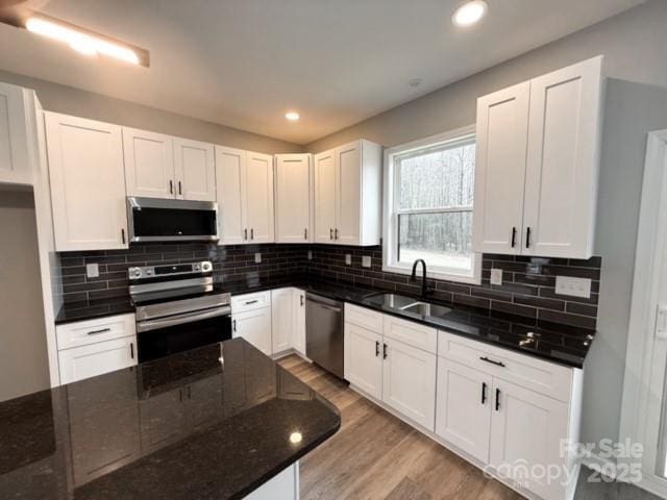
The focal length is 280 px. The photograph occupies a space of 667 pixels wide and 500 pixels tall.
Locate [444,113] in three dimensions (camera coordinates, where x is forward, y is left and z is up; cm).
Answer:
(242, -96, 118)

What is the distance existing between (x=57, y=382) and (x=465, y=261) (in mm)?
3204

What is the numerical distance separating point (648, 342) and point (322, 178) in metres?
2.83

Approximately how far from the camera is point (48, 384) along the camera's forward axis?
2240 millimetres

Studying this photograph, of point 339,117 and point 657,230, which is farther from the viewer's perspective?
point 339,117

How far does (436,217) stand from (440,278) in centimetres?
58

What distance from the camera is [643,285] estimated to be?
1.60 meters

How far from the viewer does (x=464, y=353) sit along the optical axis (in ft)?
5.85

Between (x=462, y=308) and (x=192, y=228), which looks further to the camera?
(x=192, y=228)

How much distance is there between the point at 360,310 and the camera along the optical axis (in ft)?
8.18

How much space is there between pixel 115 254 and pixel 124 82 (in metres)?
1.49

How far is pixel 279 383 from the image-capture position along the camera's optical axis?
1153 millimetres

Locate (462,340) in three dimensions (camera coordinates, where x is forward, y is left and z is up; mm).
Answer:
(1788, -818, -573)

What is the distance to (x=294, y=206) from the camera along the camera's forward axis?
3.39 meters

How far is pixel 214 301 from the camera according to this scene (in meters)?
2.66

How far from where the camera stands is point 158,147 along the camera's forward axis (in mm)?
2566

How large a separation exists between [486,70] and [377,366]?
8.19 ft

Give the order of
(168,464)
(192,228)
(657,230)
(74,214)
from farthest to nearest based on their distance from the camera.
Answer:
(192,228), (74,214), (657,230), (168,464)

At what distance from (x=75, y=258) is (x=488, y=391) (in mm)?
3349

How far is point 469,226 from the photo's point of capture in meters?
2.38

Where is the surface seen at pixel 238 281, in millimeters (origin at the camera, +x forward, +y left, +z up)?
(3402, 1154, -385)

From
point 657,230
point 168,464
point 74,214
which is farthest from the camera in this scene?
point 74,214

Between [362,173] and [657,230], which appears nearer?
[657,230]
